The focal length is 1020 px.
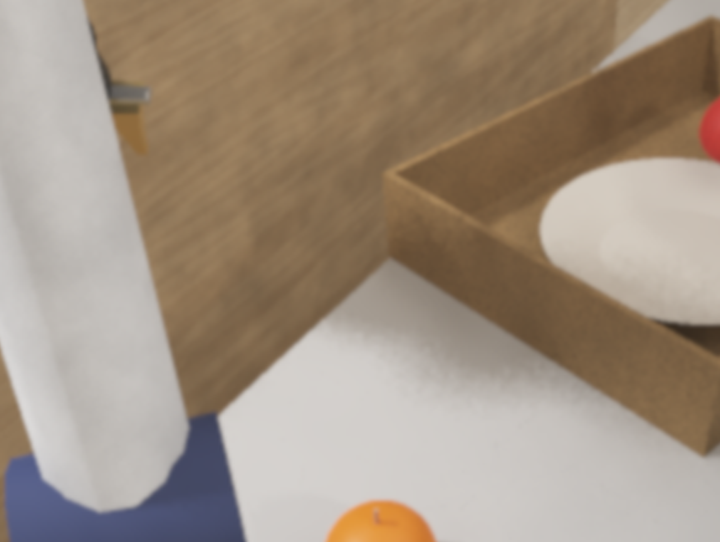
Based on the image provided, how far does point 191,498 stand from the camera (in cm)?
34.9

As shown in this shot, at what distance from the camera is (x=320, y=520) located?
59.5 cm

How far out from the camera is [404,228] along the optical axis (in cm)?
76.9

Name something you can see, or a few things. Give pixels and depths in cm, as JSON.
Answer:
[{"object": "plate", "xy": [689, 238], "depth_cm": 78.2}]

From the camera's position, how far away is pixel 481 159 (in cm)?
81.7

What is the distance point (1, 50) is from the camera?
30.1cm
